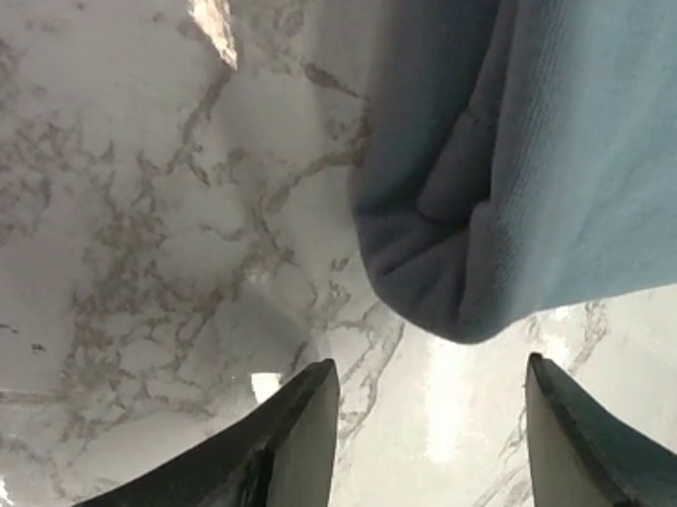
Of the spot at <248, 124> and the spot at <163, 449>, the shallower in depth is the spot at <248, 124>.
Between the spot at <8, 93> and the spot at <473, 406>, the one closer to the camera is the spot at <8, 93>.
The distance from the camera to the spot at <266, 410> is 4.4 in.
